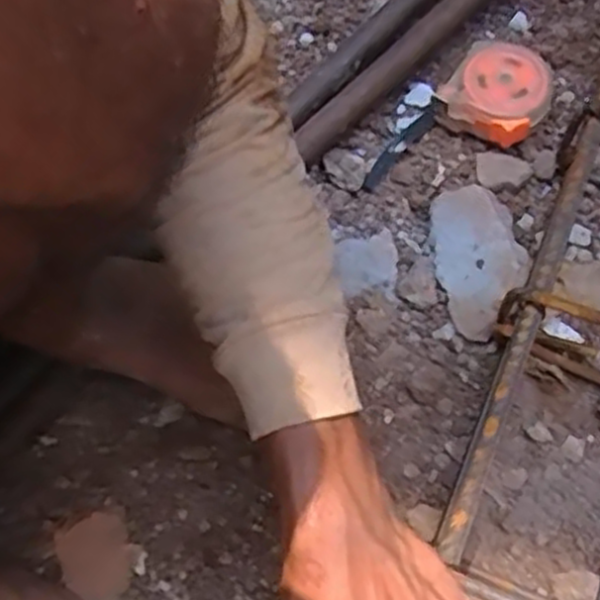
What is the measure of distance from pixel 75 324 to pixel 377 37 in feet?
1.091

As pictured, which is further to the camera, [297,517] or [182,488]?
[182,488]

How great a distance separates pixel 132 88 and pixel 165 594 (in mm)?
430

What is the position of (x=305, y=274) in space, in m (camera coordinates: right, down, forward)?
(0.004, -0.012, 0.377)

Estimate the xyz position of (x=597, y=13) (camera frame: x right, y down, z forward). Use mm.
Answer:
(261, -251, 649)

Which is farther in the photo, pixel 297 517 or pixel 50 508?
pixel 50 508

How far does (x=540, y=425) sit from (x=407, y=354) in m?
0.106

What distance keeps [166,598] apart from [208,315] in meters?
0.232

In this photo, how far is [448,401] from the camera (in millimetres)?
535

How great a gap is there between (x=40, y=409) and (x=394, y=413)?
0.243 m

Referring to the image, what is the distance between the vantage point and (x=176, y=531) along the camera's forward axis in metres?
0.534

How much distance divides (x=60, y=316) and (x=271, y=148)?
0.645 ft

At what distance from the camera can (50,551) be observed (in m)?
0.546

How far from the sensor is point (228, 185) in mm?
385

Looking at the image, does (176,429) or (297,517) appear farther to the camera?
(176,429)

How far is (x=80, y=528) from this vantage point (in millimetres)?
536

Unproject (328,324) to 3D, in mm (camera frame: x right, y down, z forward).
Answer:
(15, 12, 375)

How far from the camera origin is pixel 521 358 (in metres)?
0.420

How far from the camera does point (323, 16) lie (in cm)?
70.2

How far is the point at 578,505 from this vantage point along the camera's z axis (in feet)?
1.608

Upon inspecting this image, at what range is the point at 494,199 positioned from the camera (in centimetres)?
57.5
